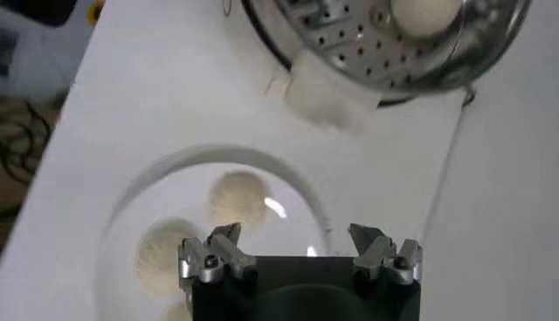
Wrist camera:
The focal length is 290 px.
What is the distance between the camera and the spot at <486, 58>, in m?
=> Estimated at 0.356 m.
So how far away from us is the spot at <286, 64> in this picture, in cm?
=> 39.0 cm, roughly.
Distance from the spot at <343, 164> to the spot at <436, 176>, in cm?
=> Looks like 17.3 cm.
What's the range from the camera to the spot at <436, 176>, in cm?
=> Its depth is about 47.8 cm.
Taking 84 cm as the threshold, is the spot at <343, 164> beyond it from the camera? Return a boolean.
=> False
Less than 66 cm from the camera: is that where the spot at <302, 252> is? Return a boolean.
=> True
